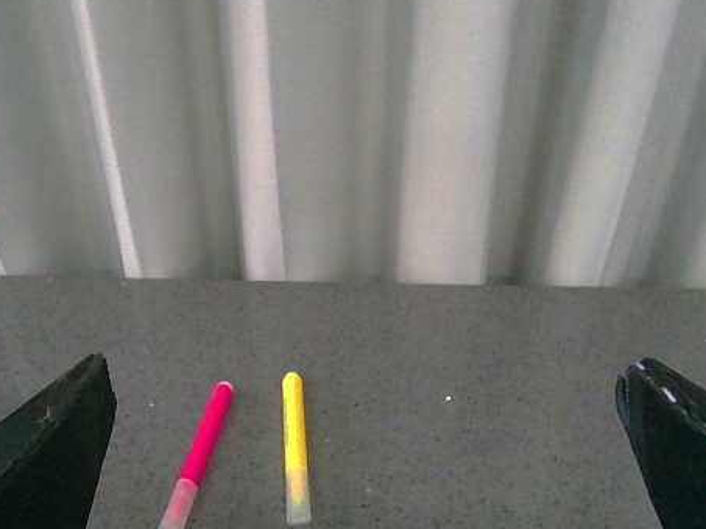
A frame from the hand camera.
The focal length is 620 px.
alignment move for the pink pen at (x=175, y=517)? Report lengths in cm.
=> 9.3 centimetres left / 28.6 centimetres down
From this vantage point, how far off is the pink pen? Report lengths in cm.
=> 39.8 centimetres
